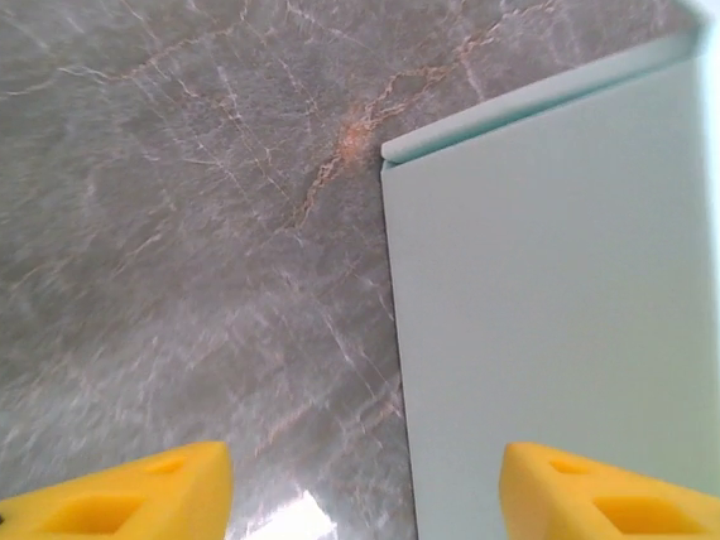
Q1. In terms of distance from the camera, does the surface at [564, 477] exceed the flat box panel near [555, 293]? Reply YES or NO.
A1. NO

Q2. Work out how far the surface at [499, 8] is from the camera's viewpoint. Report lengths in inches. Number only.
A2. 8.0

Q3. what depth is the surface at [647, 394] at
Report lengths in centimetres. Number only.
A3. 9.7

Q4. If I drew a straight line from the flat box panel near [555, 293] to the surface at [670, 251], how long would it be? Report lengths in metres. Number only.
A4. 0.027

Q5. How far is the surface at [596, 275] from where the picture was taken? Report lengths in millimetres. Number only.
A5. 103

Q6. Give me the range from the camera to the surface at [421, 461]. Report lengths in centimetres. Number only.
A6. 16.8

